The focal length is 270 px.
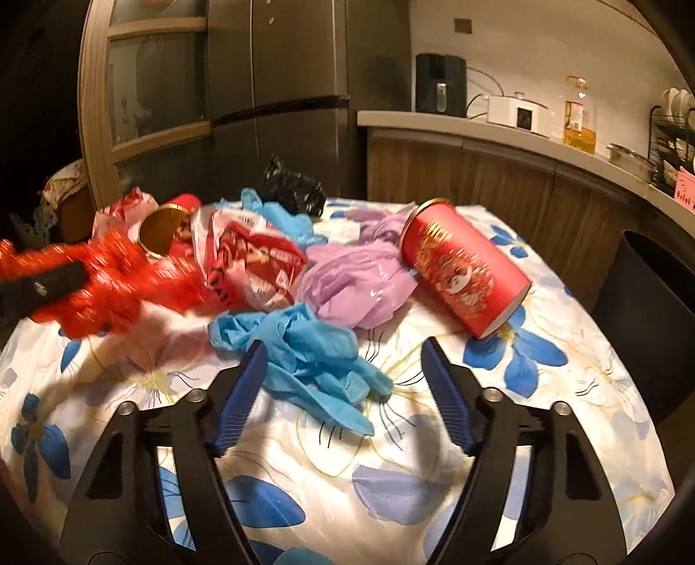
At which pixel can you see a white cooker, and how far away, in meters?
(517, 111), 0.639 meters

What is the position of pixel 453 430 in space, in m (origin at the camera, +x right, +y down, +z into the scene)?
(0.036, 0.051, 0.072)

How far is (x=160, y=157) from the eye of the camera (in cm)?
87.7

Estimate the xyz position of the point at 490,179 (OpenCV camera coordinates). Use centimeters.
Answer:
(42.7, -28.6, 65.3)

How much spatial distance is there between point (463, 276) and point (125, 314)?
7.82 inches

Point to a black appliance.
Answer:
(440,85)

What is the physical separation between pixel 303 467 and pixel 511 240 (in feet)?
1.235

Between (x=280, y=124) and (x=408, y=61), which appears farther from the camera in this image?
(x=408, y=61)

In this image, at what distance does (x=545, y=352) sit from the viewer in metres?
0.146

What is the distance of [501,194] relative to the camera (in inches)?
25.75

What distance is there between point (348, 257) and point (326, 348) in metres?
0.070

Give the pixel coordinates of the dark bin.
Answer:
(652, 313)

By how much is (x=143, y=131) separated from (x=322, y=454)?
1.290m

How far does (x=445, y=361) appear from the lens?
91mm

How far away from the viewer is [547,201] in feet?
1.893

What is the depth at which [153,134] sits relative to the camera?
31.02 inches

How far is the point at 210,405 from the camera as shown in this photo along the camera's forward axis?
0.068 meters

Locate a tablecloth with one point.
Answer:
[615,427]

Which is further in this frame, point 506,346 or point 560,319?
point 560,319

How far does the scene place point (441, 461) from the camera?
99 millimetres

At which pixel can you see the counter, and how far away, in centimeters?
(500, 131), 55.1 centimeters

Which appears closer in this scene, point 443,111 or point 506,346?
point 506,346

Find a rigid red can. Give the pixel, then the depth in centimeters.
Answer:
(465, 283), 14.4 centimeters
